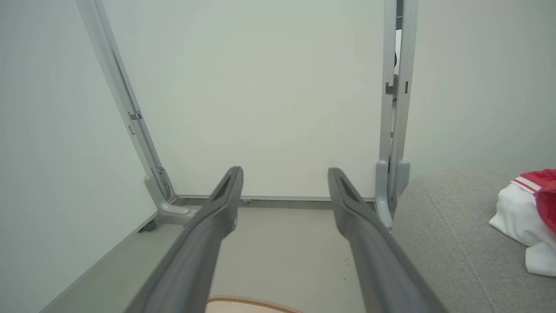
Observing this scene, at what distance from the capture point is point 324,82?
2.254 feet

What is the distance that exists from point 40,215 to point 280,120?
2.509 feet

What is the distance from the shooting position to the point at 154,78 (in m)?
0.824

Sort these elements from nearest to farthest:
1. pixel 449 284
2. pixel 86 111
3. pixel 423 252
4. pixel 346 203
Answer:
pixel 346 203, pixel 449 284, pixel 423 252, pixel 86 111

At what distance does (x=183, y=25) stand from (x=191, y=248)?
2.791 feet

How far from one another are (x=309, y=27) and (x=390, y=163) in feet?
1.713

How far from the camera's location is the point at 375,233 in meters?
0.071

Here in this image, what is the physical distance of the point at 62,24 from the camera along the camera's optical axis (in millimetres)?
599

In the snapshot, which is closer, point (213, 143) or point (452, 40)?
point (452, 40)

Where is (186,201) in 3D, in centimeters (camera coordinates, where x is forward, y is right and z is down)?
(107.9, -45.9, 23.2)

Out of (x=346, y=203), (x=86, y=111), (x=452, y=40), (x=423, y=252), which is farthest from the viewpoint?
(x=86, y=111)

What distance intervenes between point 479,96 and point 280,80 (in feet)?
1.950

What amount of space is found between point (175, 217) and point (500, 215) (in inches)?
39.92

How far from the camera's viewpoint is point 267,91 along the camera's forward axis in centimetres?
74.3

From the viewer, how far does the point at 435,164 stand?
2.300ft

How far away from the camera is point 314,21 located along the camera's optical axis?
2.049ft

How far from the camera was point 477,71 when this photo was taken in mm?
574

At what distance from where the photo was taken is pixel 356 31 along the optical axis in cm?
61.1

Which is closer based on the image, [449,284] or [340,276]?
[449,284]

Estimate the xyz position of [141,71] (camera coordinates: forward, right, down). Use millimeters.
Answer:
(825, -530, -333)

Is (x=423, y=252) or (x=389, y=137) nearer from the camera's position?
(x=423, y=252)

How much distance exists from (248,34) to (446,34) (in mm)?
570

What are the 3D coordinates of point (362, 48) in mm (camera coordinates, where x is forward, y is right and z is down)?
(625, 255, -320)
